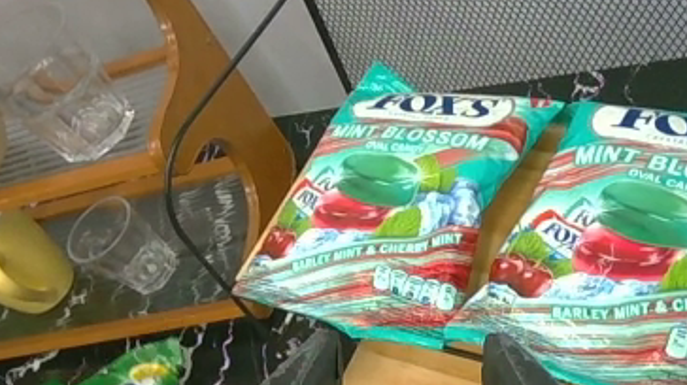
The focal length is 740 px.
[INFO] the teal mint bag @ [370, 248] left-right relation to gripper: left
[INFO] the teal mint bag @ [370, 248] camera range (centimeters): 35.1
